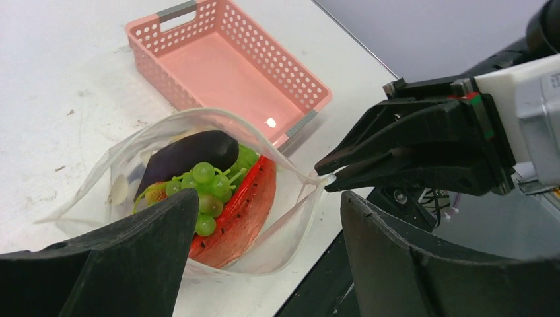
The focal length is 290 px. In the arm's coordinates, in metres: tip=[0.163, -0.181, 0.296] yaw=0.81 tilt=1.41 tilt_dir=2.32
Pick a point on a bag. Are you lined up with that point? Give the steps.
Bag: pixel (102, 204)
Spot straight below the gripper: (220, 248)
Offset right in the image: about -0.142 m
Offset up in the image: about 0.076 m
Image right, in the arm's axes = (cos(yaw), sin(yaw)) = (cos(0.81), sin(0.81)) = (0.689, 0.724)
Image up, in the arm's axes = (-sin(yaw), cos(yaw)) = (-0.724, 0.689)
Move = offset right * image right + offset up * image up = -0.142 * (0.689, 0.724) + 0.076 * (-0.724, 0.689) = (-0.153, -0.050) m
New position = tip + move = (0.163, -0.181) + (-0.153, -0.050) = (0.010, -0.231) m
Distance to move = sqrt((-0.153)^2 + (-0.050)^2) = 0.161 m
Lined up (within 0.02 m)? 0.161 >= 0.02, so no
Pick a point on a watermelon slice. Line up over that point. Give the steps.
Watermelon slice: pixel (216, 249)
Spot straight below the gripper: (220, 248)
Offset right in the image: about -0.004 m
Offset up in the image: about -0.001 m
Image right, in the arm's axes = (cos(yaw), sin(yaw)) = (cos(0.81), sin(0.81)) = (0.689, 0.724)
Image up, in the arm's axes = (-sin(yaw), cos(yaw)) = (-0.724, 0.689)
Move = offset right * image right + offset up * image up = -0.004 * (0.689, 0.724) + (-0.001) * (-0.724, 0.689) = (-0.002, -0.004) m
New position = tip + move = (0.163, -0.181) + (-0.002, -0.004) = (0.161, -0.185) m
Distance to move = sqrt((-0.002)^2 + (-0.004)^2) = 0.004 m
Lined up before moving (within 0.02 m)? 0.004 < 0.02, so yes
